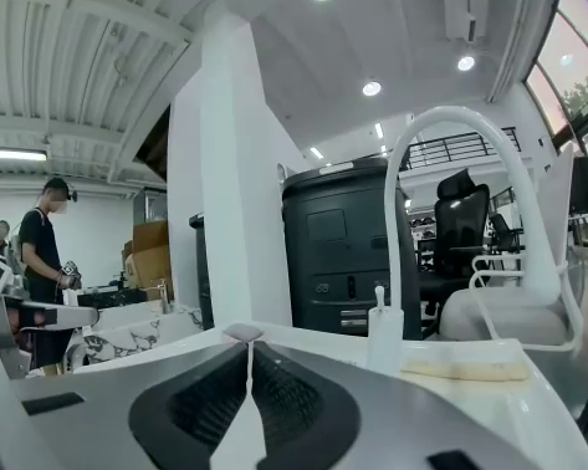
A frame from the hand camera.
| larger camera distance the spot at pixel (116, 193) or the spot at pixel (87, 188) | The spot at pixel (116, 193) |
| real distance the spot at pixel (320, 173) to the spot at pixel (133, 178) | 139 inches |
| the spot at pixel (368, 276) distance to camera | 28 inches |
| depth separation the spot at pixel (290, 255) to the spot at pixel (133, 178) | 69 inches |
